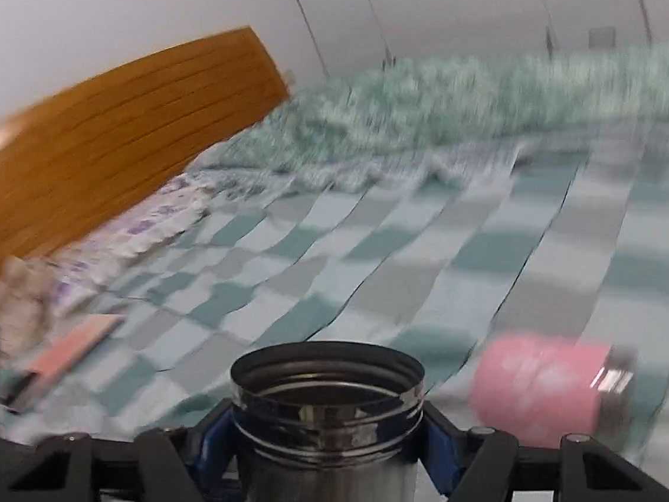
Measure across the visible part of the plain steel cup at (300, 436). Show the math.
Actual span ~ 5.0 cm
Edge pixels: (237, 439), (416, 431)
Apparent span = sqrt((416 - 237)**2 + (439 - 431)**2) = 179 px
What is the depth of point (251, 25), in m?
1.82
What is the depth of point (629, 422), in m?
0.26
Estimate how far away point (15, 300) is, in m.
0.96
